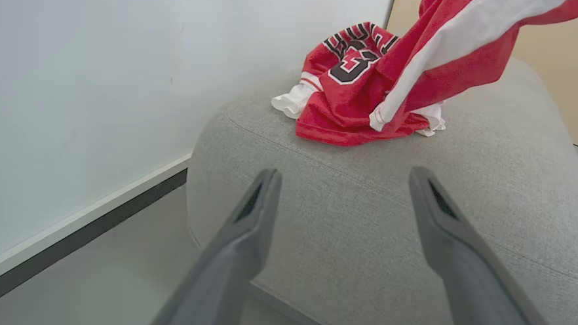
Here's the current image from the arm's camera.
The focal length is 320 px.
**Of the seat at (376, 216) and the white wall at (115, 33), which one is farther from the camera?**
The white wall is the more distant one.

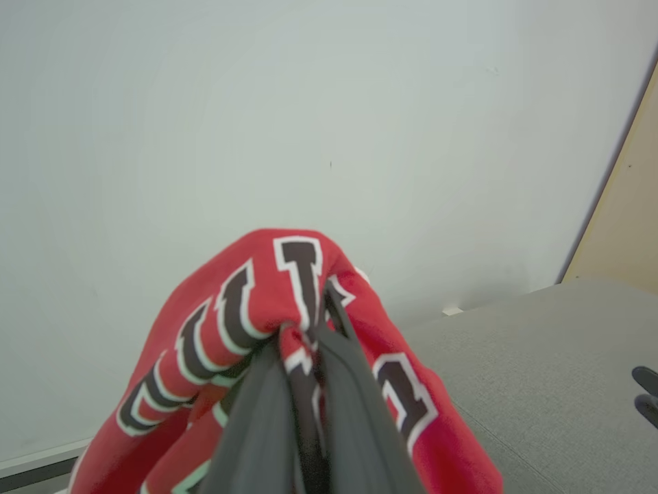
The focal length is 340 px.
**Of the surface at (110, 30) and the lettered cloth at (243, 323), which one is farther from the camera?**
The surface at (110, 30) is the more distant one.

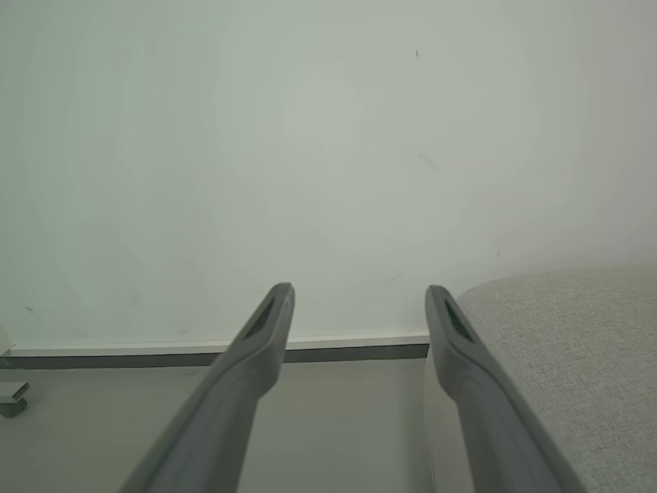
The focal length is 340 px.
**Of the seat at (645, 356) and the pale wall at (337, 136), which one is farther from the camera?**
The pale wall is the more distant one.

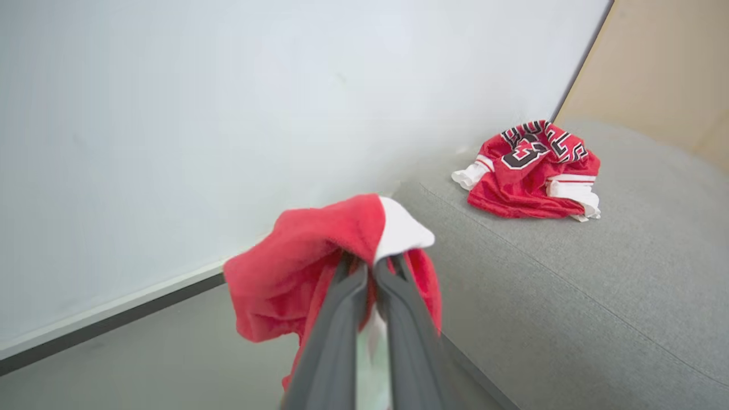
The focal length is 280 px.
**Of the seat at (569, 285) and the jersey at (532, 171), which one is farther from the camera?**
The jersey is the more distant one.

